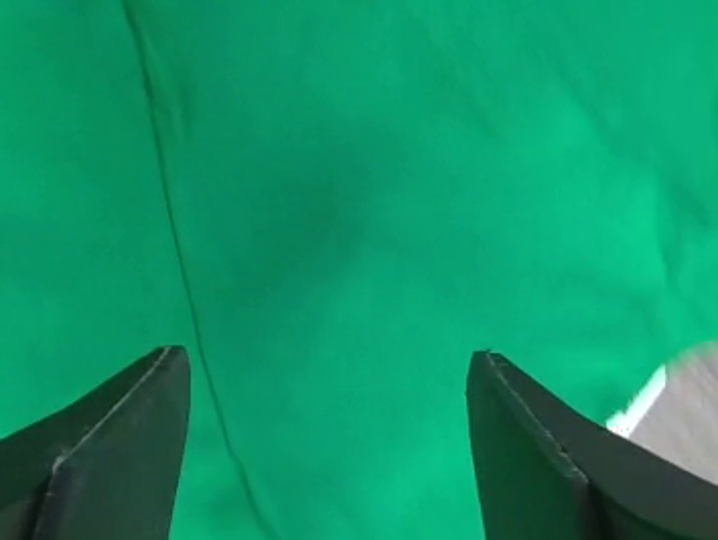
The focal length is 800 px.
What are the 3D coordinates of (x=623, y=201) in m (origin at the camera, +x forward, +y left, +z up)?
(0.232, -0.077, 0.020)

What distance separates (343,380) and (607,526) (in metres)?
0.14

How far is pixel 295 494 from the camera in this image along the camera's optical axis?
20.8 centimetres

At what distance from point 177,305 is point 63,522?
0.362 feet

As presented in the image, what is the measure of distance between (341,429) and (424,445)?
28 millimetres

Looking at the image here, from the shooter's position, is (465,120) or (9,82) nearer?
(9,82)

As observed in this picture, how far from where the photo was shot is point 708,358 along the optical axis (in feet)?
0.91

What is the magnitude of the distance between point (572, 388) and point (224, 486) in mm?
109

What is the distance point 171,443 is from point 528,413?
0.194 feet

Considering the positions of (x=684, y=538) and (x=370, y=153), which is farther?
(x=370, y=153)

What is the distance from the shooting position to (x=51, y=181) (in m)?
0.17

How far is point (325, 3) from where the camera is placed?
7.29 inches

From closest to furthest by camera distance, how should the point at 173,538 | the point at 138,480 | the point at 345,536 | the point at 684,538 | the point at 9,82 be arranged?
the point at 684,538 → the point at 138,480 → the point at 9,82 → the point at 173,538 → the point at 345,536

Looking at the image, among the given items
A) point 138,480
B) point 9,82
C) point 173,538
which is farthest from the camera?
point 173,538

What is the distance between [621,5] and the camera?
0.719ft

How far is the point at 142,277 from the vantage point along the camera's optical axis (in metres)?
0.18

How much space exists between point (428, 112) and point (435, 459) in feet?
0.32

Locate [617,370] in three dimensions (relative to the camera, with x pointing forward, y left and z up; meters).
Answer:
(0.248, -0.080, -0.031)

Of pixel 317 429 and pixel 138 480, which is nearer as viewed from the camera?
pixel 138 480

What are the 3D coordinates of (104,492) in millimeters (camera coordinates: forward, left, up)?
(94, 31, -27)

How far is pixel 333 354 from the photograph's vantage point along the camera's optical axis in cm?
20.7

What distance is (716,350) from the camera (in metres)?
0.28

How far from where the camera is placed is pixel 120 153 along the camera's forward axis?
6.93 inches
